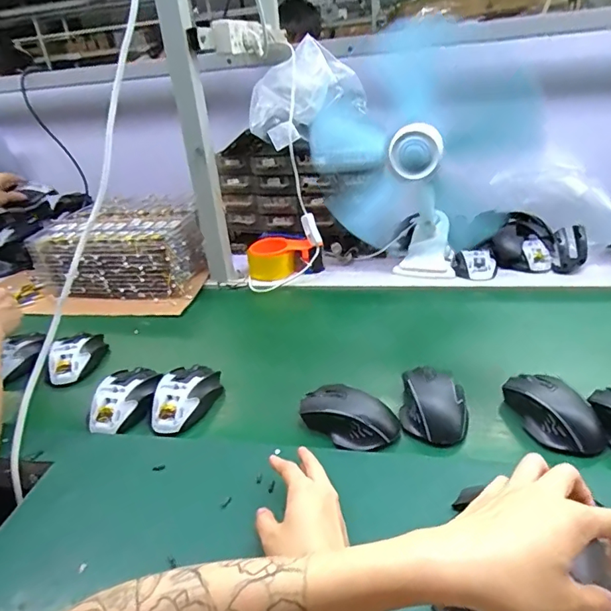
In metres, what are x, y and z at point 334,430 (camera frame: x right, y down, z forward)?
(0.032, 0.140, 0.535)

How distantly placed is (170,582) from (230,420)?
34.7 cm

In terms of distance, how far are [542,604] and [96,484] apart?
1.441 ft

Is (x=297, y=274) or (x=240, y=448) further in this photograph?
(x=297, y=274)

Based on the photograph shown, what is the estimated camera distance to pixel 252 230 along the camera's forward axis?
102.7 centimetres

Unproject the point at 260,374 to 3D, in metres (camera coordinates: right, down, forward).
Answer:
(-0.067, 0.104, 0.719)

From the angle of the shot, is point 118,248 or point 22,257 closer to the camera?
point 118,248

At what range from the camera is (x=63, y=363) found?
706mm

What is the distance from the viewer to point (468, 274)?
0.835 m

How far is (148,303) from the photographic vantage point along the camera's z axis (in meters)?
0.897

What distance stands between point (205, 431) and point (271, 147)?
0.556m

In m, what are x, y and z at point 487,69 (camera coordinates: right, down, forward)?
(0.312, -0.406, 0.818)

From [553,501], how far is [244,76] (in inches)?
37.87

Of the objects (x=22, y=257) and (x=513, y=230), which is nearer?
(x=513, y=230)

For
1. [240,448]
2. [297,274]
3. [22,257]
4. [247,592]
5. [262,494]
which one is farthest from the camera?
[22,257]

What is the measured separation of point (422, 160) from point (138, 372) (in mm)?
524

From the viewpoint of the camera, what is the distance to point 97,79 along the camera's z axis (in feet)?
3.531

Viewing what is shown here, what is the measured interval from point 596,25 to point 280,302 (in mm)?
689

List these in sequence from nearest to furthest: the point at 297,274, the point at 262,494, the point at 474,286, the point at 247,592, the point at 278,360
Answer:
the point at 247,592
the point at 262,494
the point at 278,360
the point at 474,286
the point at 297,274

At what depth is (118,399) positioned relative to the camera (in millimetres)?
603

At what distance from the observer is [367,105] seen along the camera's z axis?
0.873m

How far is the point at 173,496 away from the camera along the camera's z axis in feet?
1.749

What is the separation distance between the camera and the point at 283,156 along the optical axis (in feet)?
2.939
